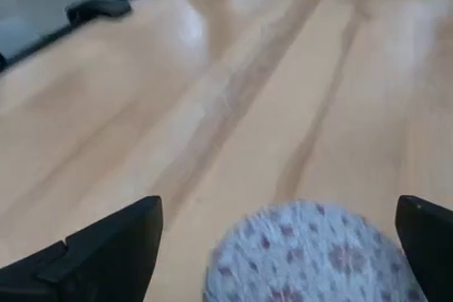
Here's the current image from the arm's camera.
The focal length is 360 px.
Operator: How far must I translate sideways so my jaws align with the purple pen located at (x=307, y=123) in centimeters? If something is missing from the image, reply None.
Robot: None
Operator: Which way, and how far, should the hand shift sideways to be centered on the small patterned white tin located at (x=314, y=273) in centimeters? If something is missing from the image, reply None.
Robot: right 0.8
